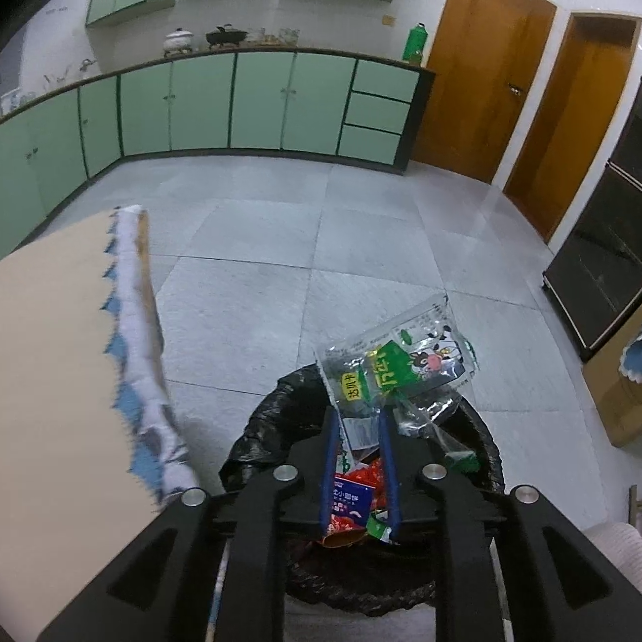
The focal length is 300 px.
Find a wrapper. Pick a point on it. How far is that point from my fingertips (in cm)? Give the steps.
Where the fingertips would meet: pixel (357, 415), depth ≈ 13.1 cm
Wrapper: pixel (398, 368), depth ≈ 12.8 cm
Forward = object depth - fingertip depth = 12.8 - 13.1 = -0.3 cm
Right of the fingertips ≈ 1.7 cm
Down from the fingertips ≈ -2.1 cm
Straight-line distance = sqrt(forward^2 + right^2 + down^2) = sqrt((-0.3)^2 + 1.7^2 + (-2.1)^2) = 2.7 cm
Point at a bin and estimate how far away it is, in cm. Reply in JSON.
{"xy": [259, 435], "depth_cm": 32.5}
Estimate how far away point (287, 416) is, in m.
0.36
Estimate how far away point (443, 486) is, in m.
0.07
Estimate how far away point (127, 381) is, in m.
0.12
